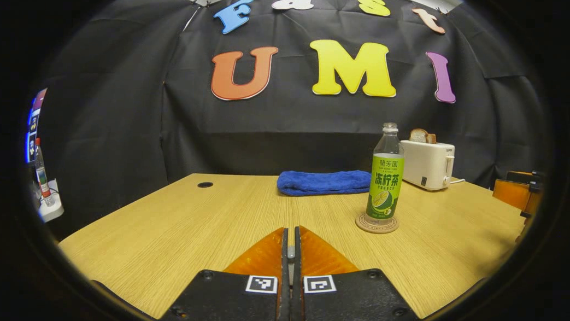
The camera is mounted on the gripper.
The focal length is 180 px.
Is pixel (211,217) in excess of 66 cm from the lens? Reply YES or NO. NO
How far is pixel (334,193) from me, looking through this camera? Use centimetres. Somewhere near 46.0 cm.
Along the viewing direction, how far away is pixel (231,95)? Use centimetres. The camera is 67.0 cm from pixel (231,95).
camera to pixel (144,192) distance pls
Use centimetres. I'd say 61.7 cm.
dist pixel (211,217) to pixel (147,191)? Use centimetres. ~59.0 cm
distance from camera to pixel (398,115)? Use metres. About 0.558 m.
